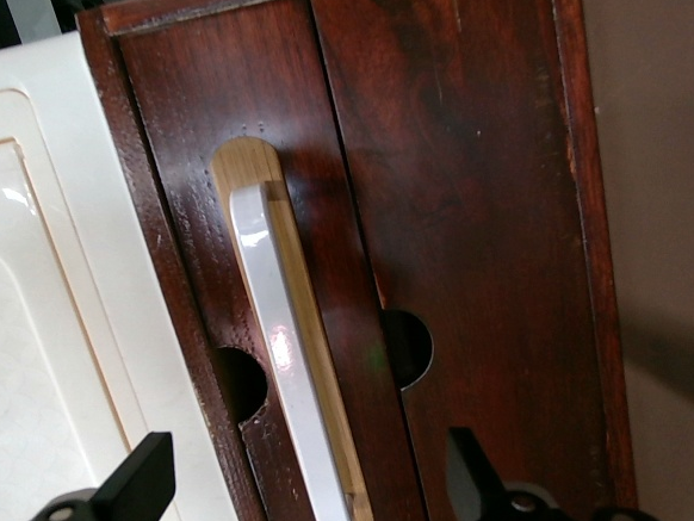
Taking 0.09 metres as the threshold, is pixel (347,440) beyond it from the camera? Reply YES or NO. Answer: YES.
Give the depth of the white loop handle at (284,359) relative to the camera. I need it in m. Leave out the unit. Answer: 0.187
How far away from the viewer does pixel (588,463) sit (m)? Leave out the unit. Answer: 0.243
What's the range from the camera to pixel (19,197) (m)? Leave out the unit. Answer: 0.200
